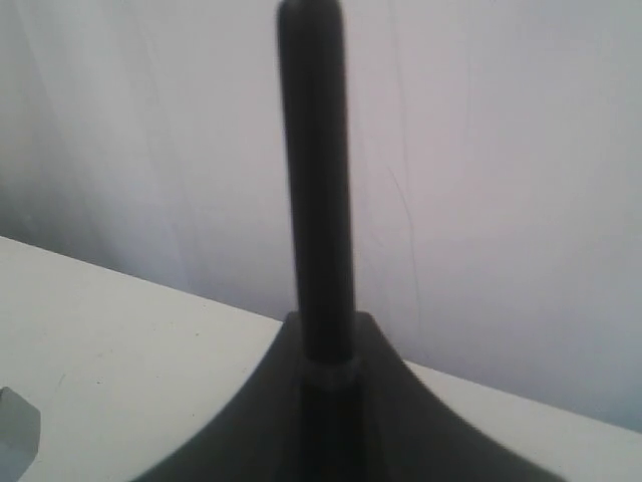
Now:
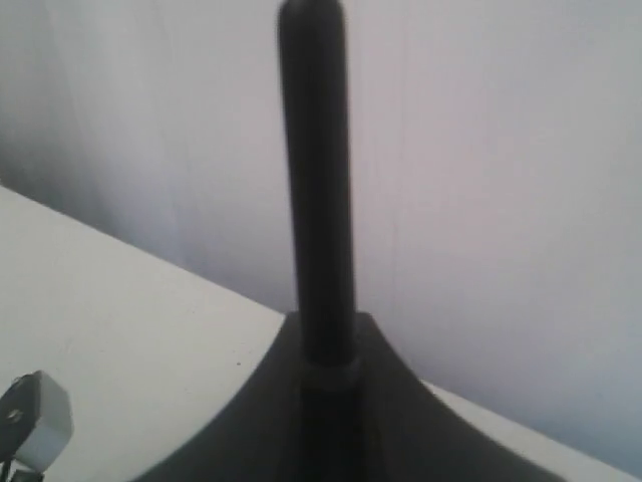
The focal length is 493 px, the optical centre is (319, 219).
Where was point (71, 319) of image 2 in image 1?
[65, 354]
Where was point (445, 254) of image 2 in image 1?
[465, 238]
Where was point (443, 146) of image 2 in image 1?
[448, 115]
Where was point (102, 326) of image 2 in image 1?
[99, 358]
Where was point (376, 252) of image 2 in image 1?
[389, 248]
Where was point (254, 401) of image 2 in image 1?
on the gripper
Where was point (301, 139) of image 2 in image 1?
on the gripper
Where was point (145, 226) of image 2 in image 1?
[147, 260]
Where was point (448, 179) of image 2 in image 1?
[458, 152]
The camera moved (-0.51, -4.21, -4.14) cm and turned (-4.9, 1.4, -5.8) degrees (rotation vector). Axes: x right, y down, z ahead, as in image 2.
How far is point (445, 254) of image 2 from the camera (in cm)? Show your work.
In image 1: (465, 238)
Lens distortion: small
Corrected for the turn = (465, 238) rotated by (4.9, -1.4, 5.8) degrees = (451, 210)
Parallax in y = 210 - 254 = -44 px
Pixels from centre = 210 - 219 = -9 px
Depth = (focal length * move down - pixels from centre * move ahead) / parallax = (493 * (-4.21) - (-9) * (-4.14)) / (-44) = (-2075.53 - 37.26) / (-44) = -2112.79 / (-44) = 48.0 cm
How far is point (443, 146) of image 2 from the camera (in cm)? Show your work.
In image 1: (448, 115)
Lens distortion: small
Corrected for the turn = (448, 115) rotated by (4.9, -1.4, 5.8) degrees = (450, 84)
Parallax in y = 84 - 146 = -62 px
Pixels from centre = 84 - 219 = -135 px
Depth = (focal length * move down - pixels from centre * move ahead) / parallax = (493 * (-4.21) - (-135) * (-4.14)) / (-62) = (-2075.53 - 558.9) / (-62) = -2634.43 / (-62) = 42.5 cm
